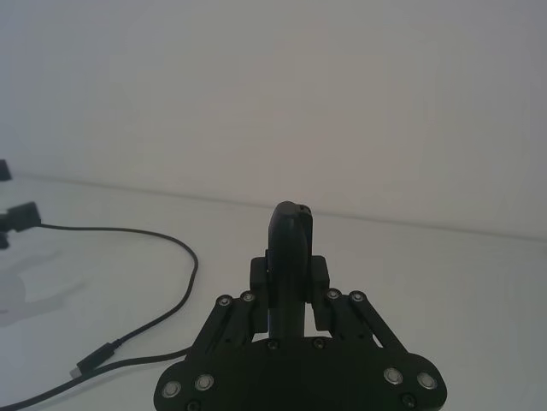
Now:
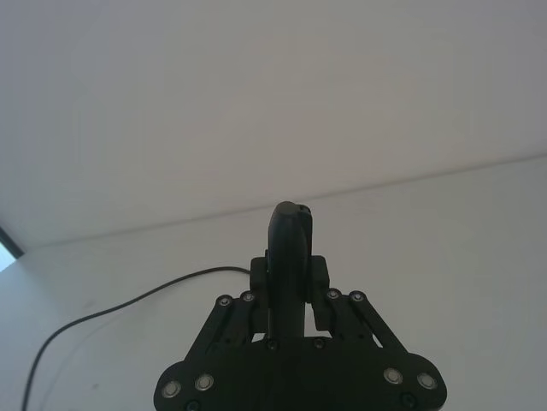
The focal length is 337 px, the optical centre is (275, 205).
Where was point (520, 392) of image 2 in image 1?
hidden
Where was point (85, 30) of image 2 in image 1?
out of view
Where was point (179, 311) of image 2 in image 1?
[115, 261]
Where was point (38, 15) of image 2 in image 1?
out of view
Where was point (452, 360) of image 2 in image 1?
hidden
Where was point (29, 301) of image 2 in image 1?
out of view
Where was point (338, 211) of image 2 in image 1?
hidden
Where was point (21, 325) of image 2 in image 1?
out of view
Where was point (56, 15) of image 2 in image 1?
out of view
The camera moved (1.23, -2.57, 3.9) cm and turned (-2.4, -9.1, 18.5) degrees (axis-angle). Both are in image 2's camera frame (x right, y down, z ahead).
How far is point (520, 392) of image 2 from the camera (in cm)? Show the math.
In image 1: hidden, so can't triangulate
Depth ≈ 22.8 cm
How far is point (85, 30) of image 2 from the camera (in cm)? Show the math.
In image 1: out of view, so can't triangulate
Depth ≈ 47.9 cm
